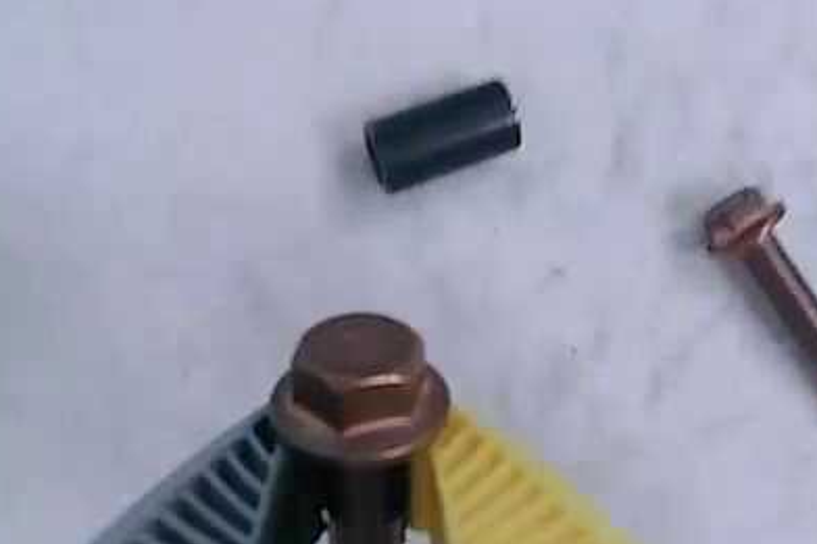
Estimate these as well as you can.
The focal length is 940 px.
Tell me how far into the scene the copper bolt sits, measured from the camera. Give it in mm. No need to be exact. 108 mm
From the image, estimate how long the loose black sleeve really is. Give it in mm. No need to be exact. 35 mm
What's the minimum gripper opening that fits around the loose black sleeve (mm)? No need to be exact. 17 mm
